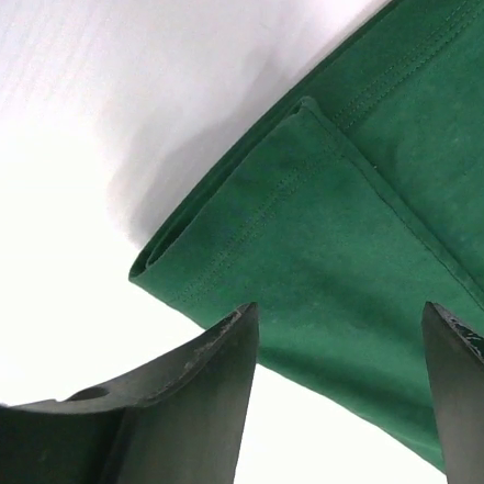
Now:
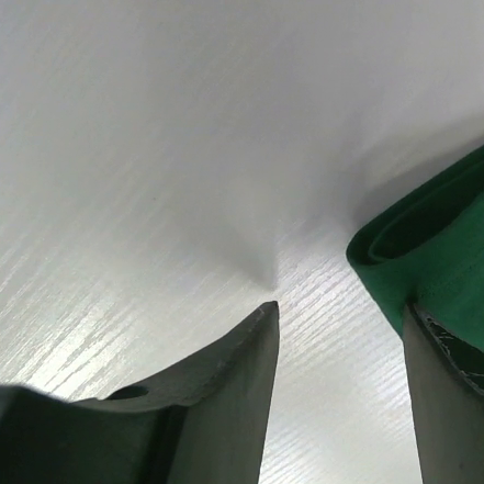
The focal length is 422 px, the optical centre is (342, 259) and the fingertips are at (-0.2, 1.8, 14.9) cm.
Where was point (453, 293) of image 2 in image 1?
[216, 285]
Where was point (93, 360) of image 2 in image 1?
out of view
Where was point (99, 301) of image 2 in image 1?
out of view
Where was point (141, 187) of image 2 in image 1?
out of view
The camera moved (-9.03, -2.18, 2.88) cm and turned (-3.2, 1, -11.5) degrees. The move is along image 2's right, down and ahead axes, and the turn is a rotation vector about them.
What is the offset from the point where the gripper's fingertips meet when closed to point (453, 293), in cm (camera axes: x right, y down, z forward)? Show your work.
In image 1: (216, 285)
Lens distortion: small
Corrected for the turn = (216, 285) rotated by (3.2, -1, 11.5) degrees = (208, 235)
Shift in x = 208 - 453 = -245 px
Pixels from centre = 208 - 342 = -134 px
Depth = (focal length · move right - pixels from centre · move ahead) / shift = (422 · (-9.03) - (-134) · 2.88) / (-245) = (-3810.66 - (-385.92)) / (-245) = -3424.74 / (-245) = 14.0 cm
Right of the camera = (x - centre x) · depth / focal length = (453 - 342) · 14.0 / 422 = 3.7 cm
Down from the camera = (y - centre y) · depth / focal length = (293 - 259) · 14.0 / 422 = 1.1 cm
From the fingertips = (right, down, depth) - fingertips = (3.7, 1.1, 14.0) - (-0.2, 1.8, 14.9) = (3.9, -0.7, -0.9) cm
Would closing now pinch that exact spot? maybe
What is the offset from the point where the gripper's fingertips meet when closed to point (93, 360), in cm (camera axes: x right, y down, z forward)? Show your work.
In image 1: out of view, so can't triangulate
Depth ≈ 16.0 cm
Right of the camera = (x - centre x) · depth / focal length = (93 - 342) · 16.0 / 422 = -9.4 cm
Down from the camera = (y - centre y) · depth / focal length = (360 - 259) · 16.0 / 422 = 3.8 cm
From the fingertips = (right, down, depth) - fingertips = (-9.4, 3.8, 16.0) - (-0.2, 1.8, 14.9) = (-9.2, 2.0, 1.1) cm
Would closing now pinch that exact spot? no
